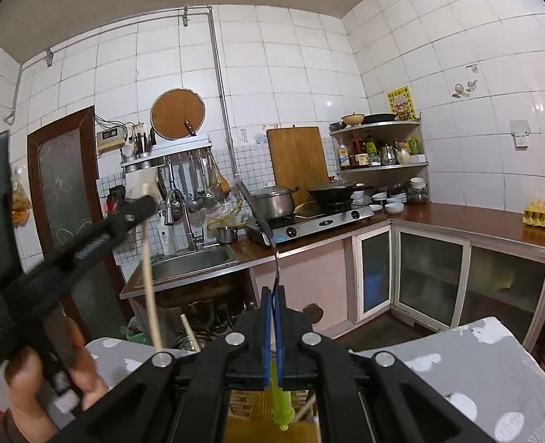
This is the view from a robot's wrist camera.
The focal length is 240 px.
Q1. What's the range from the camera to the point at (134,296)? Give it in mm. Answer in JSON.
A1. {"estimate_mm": 852}

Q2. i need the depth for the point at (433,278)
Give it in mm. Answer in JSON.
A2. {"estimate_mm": 1080}

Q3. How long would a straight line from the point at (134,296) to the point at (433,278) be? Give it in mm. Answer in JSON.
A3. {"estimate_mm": 1516}

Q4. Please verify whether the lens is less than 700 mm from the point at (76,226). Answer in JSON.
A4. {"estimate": false}

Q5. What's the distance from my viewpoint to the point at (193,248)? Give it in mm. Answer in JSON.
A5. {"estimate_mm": 1388}

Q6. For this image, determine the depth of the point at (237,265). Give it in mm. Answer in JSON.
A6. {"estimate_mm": 1000}

